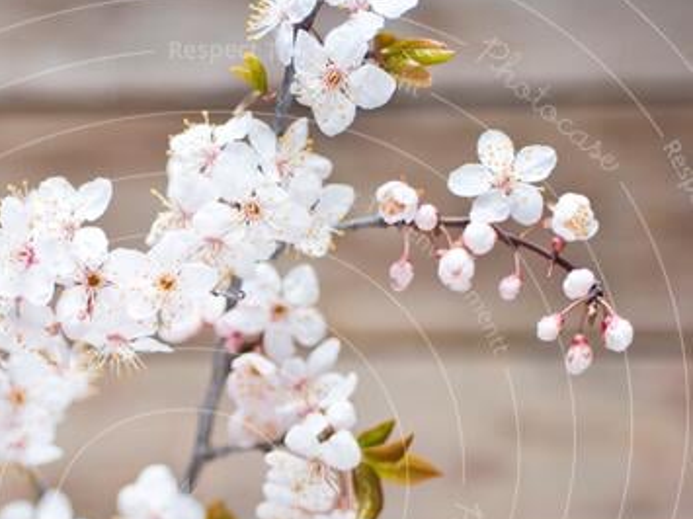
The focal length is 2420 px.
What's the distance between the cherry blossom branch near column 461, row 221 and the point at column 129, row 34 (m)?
0.298 metres.
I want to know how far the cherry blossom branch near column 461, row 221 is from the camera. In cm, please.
46.0 centimetres.
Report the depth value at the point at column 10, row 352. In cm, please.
47.1 centimetres.
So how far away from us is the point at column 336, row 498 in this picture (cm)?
47.7 centimetres.
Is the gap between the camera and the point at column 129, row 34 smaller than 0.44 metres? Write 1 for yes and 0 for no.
0
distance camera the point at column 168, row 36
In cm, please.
73.3 centimetres.
